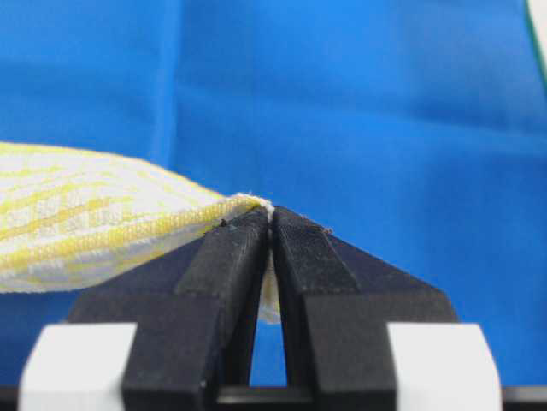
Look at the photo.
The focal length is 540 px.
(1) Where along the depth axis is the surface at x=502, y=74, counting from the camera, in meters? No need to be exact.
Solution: about 0.37 m
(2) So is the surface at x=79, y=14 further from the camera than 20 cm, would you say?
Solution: yes
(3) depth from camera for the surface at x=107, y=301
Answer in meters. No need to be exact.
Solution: about 0.08 m
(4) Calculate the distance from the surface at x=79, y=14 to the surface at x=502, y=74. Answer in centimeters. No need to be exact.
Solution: about 27 cm
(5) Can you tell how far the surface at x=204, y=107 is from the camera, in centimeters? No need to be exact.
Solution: about 29 cm
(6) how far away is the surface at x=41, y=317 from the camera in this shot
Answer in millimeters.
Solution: about 225 mm
